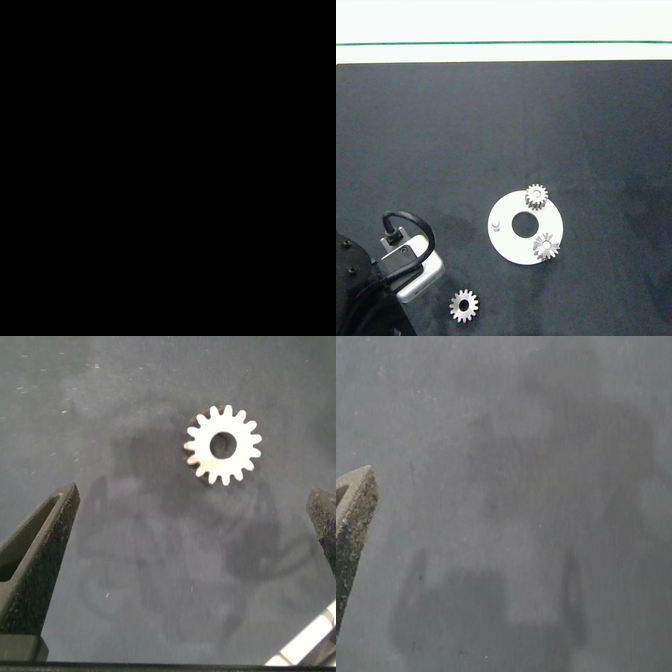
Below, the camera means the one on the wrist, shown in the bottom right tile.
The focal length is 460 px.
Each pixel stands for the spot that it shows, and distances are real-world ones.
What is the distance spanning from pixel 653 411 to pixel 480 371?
0.133m

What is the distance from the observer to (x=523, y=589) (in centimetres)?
32.1

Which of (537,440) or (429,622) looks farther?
(537,440)

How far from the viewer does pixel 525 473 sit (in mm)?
331

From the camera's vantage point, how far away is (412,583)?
1.036ft

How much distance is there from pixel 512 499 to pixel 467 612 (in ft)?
0.277

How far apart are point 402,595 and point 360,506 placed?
215 mm

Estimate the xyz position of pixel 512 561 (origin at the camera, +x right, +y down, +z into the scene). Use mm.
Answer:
(6, 41, 322)

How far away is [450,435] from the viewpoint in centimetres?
33.0

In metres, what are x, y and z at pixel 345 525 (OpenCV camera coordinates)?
(-0.035, 0.005, 0.102)

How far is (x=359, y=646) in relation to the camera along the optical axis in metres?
0.308

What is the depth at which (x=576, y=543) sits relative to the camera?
1.074 feet

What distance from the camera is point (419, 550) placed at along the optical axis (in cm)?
31.9

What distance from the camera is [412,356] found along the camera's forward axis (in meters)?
0.334

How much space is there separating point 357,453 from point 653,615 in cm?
23.9

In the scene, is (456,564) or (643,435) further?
(643,435)

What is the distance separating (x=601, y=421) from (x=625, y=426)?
0.019m

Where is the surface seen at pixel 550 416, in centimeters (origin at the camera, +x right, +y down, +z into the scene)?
(3.4, -6.4, 33.7)

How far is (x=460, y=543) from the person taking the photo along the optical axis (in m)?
0.321

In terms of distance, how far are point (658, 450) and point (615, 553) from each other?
84 mm
